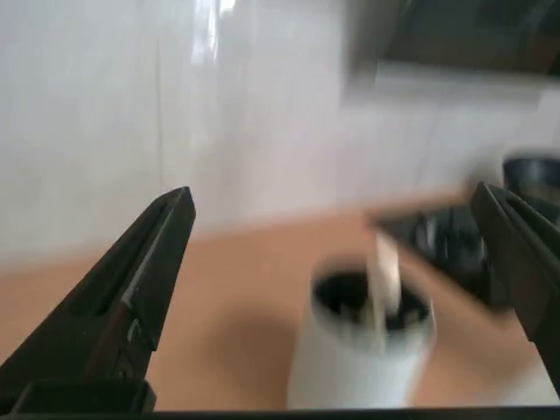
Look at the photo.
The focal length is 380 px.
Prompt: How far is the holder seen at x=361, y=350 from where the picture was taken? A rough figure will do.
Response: Estimated at 0.37 m.

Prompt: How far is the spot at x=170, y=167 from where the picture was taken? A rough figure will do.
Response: Estimated at 0.79 m.

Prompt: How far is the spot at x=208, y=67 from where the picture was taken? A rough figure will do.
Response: Estimated at 0.71 m.

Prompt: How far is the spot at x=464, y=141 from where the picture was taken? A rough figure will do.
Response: Estimated at 1.16 m.

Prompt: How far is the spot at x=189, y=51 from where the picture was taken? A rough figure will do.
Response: Estimated at 0.68 m.

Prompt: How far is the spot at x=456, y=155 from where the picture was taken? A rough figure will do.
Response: Estimated at 1.18 m.

